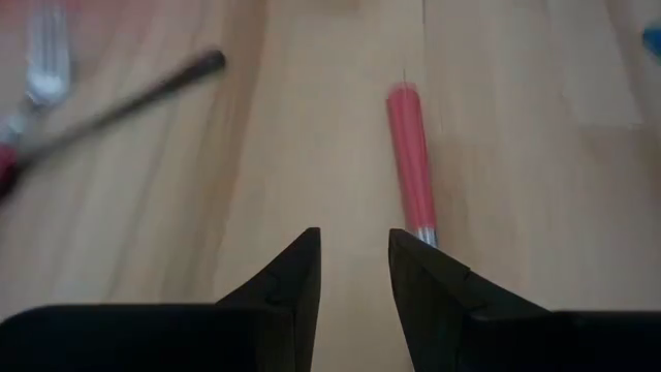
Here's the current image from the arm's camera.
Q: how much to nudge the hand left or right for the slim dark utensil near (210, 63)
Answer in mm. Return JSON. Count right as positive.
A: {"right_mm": -94}
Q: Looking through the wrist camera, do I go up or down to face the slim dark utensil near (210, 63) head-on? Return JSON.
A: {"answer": "up"}
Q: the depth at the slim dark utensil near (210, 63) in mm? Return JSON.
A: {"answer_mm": 227}
